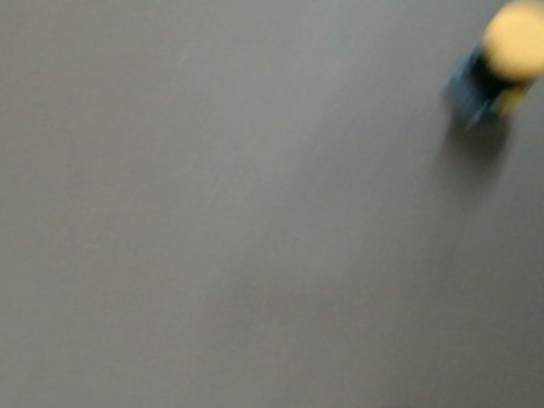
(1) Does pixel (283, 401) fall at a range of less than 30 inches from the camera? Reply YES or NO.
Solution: YES
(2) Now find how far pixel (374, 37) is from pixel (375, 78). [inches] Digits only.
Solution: 1.1
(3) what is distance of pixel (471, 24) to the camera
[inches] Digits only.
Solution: 17.8
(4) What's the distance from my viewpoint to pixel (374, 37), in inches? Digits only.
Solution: 17.6
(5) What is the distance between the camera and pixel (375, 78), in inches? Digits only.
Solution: 17.4
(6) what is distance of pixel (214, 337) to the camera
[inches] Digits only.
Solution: 15.7
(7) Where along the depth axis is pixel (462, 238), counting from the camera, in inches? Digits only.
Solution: 16.5
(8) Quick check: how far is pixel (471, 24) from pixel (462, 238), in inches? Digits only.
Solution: 5.4
